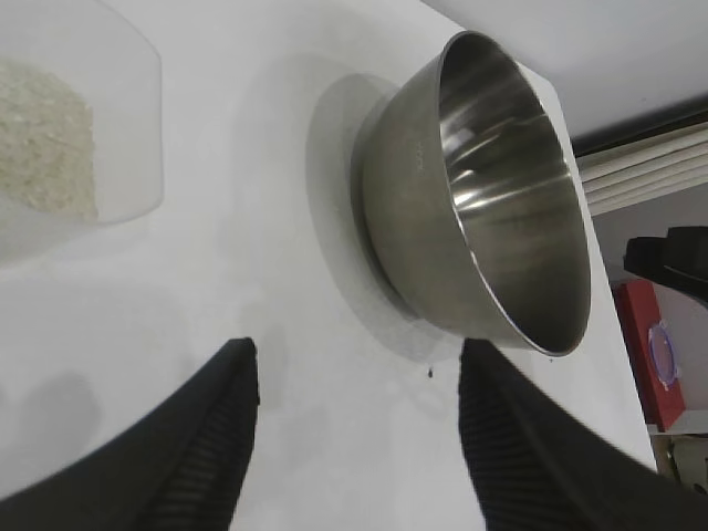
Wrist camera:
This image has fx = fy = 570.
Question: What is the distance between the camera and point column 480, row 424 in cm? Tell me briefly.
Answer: About 10.8 centimetres.

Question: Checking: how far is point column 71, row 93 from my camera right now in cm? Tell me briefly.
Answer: I'd estimate 21.6 centimetres.

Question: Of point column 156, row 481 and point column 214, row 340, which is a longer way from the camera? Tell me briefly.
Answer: Point column 214, row 340 lies farther out.

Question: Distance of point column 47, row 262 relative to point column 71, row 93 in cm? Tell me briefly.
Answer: I'd say 6.7 centimetres.

